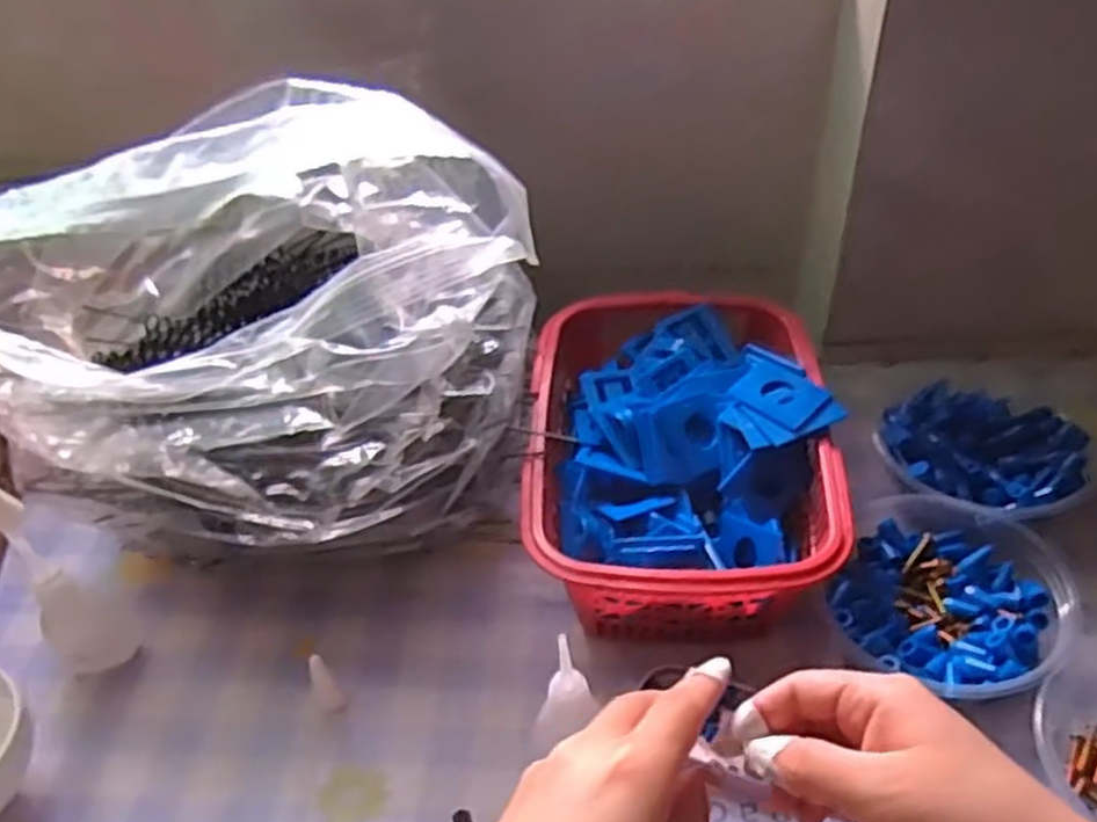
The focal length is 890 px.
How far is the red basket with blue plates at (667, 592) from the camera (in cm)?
47.5
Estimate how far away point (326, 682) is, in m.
0.42
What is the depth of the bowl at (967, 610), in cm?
42.4
